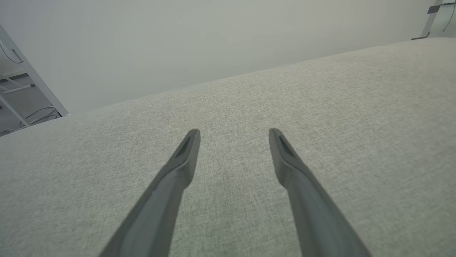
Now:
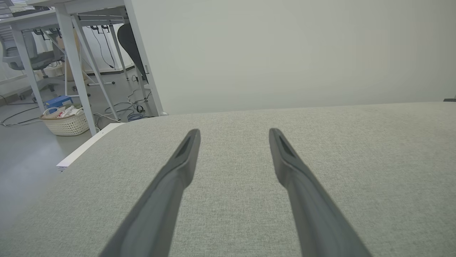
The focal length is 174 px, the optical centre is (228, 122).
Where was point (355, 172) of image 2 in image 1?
[365, 196]
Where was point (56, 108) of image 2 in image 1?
out of view
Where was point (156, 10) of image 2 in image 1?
out of view
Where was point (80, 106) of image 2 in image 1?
out of view
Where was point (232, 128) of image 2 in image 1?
[120, 131]
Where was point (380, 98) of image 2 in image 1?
[342, 48]
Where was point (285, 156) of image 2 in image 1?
on the gripper
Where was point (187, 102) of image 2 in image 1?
[98, 94]
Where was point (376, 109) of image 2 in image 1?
[350, 57]
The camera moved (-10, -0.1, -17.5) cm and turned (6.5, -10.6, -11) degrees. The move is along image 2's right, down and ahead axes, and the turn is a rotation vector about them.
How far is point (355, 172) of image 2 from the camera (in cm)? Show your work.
Same point in image 1: (365, 196)
Lens distortion: small
Without the rotation = (365, 196) rotated by (-6.5, 10.6, 11) degrees = (416, 274)
Shift in y = 274 - 172 = 102 px
Pixels from centre = 274 - 122 = 152 px
Depth = (focal length * move down - pixels from centre * move ahead) / shift = (174 * (-0.1) - 152 * (-17.5)) / 102 = (-17.4 - (-2660)) / 102 = 2642.6 / 102 = 25.9 cm
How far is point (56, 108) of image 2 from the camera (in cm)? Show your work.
Same point in image 1: out of view, so can't triangulate
Depth ≈ 131.0 cm
